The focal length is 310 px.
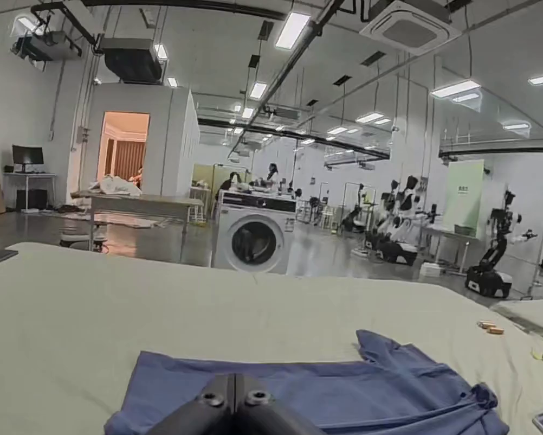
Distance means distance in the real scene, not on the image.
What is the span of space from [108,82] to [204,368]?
7.895 metres

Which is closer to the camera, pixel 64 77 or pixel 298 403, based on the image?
pixel 298 403

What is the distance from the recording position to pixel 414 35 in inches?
135.48

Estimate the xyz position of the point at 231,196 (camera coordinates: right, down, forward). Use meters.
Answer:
(-0.298, -0.159, 2.301)

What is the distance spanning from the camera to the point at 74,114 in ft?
18.057

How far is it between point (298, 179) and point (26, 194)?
21.805ft

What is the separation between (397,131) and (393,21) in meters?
4.595

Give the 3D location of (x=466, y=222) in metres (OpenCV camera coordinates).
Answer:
(3.599, 0.017, 4.995)

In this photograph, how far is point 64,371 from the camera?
0.369 m

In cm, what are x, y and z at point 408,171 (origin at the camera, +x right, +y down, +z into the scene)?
(342.6, -116.9, 719.6)

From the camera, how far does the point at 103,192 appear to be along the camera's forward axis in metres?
2.042

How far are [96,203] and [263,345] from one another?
1.979 m

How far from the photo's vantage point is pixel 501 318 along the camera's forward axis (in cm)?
100.0

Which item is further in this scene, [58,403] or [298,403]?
[298,403]

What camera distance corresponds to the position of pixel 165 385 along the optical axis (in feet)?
1.349

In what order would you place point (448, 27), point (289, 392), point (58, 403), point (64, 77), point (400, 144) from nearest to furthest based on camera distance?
point (58, 403)
point (289, 392)
point (448, 27)
point (64, 77)
point (400, 144)

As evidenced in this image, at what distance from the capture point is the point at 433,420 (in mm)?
389

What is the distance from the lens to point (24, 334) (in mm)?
421

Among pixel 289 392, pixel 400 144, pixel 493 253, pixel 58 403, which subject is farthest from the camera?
pixel 400 144

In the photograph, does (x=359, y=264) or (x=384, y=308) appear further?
(x=359, y=264)

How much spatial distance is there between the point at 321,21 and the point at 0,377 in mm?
5253

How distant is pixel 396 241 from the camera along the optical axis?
5.214 m

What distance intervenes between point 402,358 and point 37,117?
286.26 inches
